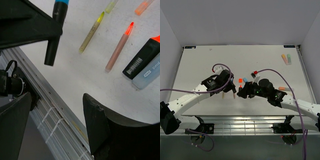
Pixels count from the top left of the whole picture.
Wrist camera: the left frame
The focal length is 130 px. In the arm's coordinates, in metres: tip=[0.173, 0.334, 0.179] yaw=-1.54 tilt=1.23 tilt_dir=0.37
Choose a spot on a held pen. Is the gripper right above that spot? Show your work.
Held pen: at (51, 52)
Spot straight below the gripper: (113, 102)
Error right in the image ≈ -0.001 m
Error up in the image ≈ 0.051 m
Image right, in the arm's axes = (cos(yaw), sin(yaw)) = (cos(-1.54), sin(-1.54)) = (0.031, -1.000)
Image up, in the arm's axes = (-sin(yaw), cos(yaw)) = (1.000, 0.031)
Move = error right × image right + error up × image up = -0.001 × (0.031, -1.000) + 0.051 × (1.000, 0.031) = (0.051, 0.003) m
New position = tip + move = (0.173, 0.334) + (0.051, 0.003) = (0.224, 0.337) m
Distance to move = √(0.051² + 0.003²) = 0.051 m
Lined up (within 0.02 m)? 0.051 ≥ 0.02, so no
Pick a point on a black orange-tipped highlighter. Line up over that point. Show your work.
Black orange-tipped highlighter: at (145, 55)
Spot straight below the gripper: (113, 102)
Error right in the image ≈ 0.069 m
Error up in the image ≈ 0.078 m
Image right, in the arm's axes = (cos(yaw), sin(yaw)) = (cos(-1.54), sin(-1.54)) = (0.031, -1.000)
Image up, in the arm's axes = (-sin(yaw), cos(yaw)) = (1.000, 0.031)
Move = error right × image right + error up × image up = 0.069 × (0.031, -1.000) + 0.078 × (1.000, 0.031) = (0.080, -0.067) m
New position = tip + move = (0.173, 0.334) + (0.080, -0.067) = (0.253, 0.267) m
Distance to move = √(0.080² + (-0.067)²) = 0.104 m
Lined up before moving (within 0.02 m)? 0.104 ≥ 0.02, so no
